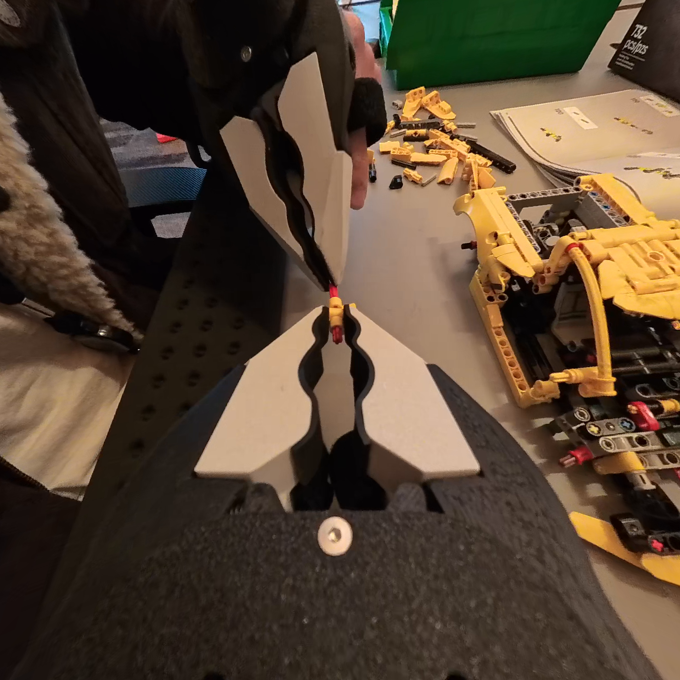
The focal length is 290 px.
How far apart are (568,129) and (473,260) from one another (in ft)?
0.814

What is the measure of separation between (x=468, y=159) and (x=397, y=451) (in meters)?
0.320

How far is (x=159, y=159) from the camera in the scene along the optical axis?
5.965 ft

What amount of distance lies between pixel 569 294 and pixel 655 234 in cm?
4.6

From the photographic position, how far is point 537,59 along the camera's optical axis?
0.400m

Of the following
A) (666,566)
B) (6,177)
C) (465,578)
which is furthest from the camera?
(6,177)

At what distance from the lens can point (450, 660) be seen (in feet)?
0.123

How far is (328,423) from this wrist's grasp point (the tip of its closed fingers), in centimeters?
7.6

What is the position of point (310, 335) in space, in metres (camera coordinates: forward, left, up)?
(0.110, 0.012, 0.002)

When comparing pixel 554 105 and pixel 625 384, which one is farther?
pixel 554 105

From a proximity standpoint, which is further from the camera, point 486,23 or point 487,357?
point 486,23

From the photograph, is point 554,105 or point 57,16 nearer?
point 57,16

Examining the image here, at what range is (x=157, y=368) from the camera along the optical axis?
19.3 centimetres

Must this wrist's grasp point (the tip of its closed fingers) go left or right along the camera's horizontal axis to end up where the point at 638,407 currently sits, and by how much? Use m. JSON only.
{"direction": "right", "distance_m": 0.155}

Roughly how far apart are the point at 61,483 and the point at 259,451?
20.0 centimetres

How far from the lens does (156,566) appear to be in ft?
0.151

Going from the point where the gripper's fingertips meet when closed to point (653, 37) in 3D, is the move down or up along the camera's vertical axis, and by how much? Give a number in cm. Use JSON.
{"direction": "up", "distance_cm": 35.8}

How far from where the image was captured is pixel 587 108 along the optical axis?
0.353 m

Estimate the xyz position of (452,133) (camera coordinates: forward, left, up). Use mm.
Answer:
(352, -138, 255)

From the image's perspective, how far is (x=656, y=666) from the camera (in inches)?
4.69

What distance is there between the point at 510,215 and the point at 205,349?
234mm

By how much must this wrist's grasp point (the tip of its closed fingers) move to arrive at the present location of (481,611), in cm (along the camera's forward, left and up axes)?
(-11.1, -2.1, -5.5)

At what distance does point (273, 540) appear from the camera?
0.049 m

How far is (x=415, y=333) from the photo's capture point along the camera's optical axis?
21.4 cm

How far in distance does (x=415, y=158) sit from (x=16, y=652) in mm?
460

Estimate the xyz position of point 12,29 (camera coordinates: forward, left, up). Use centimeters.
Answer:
(15.7, 18.0, 17.1)

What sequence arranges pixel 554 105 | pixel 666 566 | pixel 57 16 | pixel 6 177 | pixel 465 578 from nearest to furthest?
1. pixel 465 578
2. pixel 666 566
3. pixel 6 177
4. pixel 57 16
5. pixel 554 105
